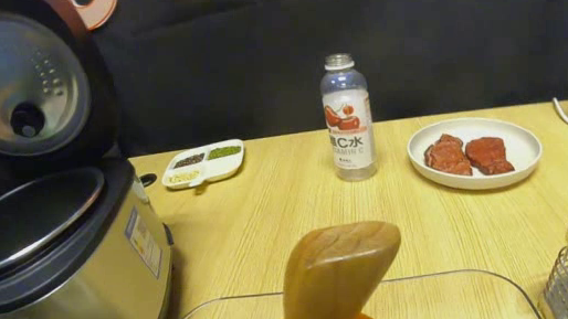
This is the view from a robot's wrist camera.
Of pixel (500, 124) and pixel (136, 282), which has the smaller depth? pixel (136, 282)
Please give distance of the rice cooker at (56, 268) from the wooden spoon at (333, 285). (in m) about 0.205 m
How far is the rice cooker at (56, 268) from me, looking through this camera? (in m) about 0.197 m
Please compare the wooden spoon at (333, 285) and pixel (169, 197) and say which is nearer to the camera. the wooden spoon at (333, 285)
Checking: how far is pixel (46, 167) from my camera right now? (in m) about 0.360 m
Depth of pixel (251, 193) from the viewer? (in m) about 0.546 m
